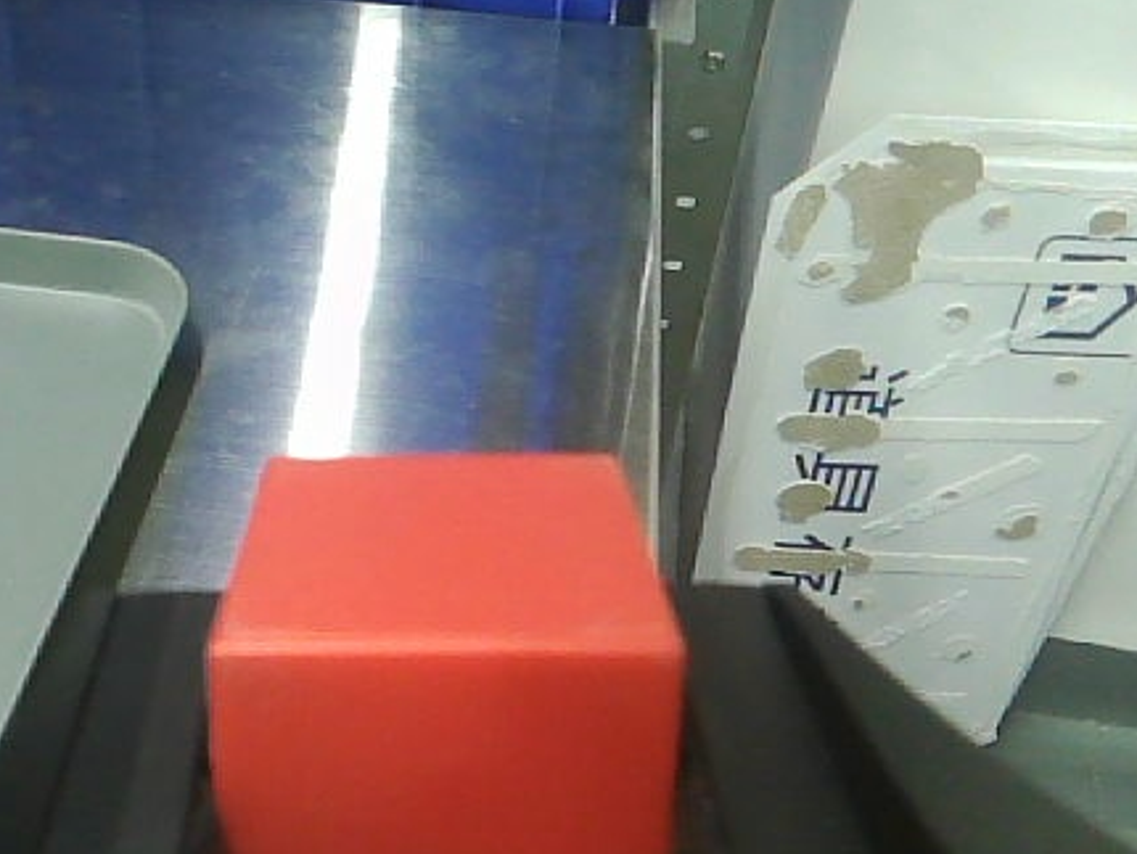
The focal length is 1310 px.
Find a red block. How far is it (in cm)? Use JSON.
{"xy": [448, 657], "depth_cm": 8.7}
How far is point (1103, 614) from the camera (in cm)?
108.2
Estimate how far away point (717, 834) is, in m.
0.083
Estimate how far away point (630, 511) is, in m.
0.104
